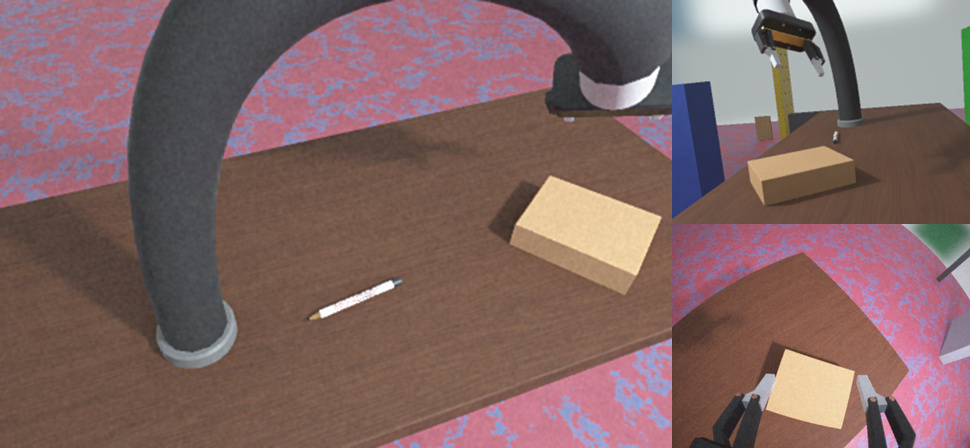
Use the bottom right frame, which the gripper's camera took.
**Question:** how far away is the box at pixel <811, 390> from the camera in this shot
Answer in cm. No need to be exact.
**Answer:** 27

**Question:** Which is farther out, the spot at <701, 388> or the spot at <695, 251>?
**Answer:** spot at <695, 251>

**Question:** What's the distance from my viewpoint to the spot at <731, 320> (cm)? No need to be exact.
**Answer:** 32

**Question:** What's the camera's distance to the spot at <886, 383> (cm)? No need to be exact.
**Answer:** 35

**Question:** Say which is more distant from the camera: the spot at <906, 338> or the spot at <871, 259>.
**Answer:** spot at <871, 259>

